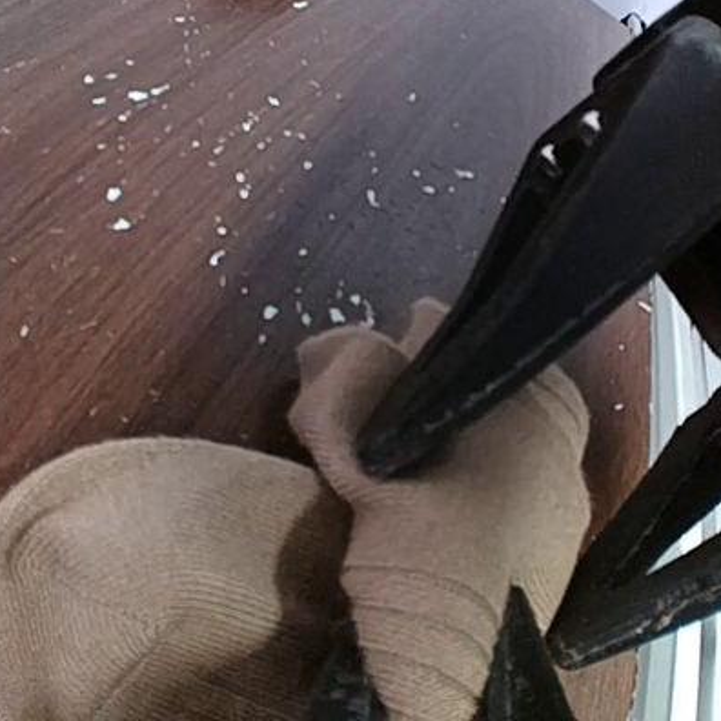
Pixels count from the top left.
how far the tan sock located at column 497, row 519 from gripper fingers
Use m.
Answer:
0.024
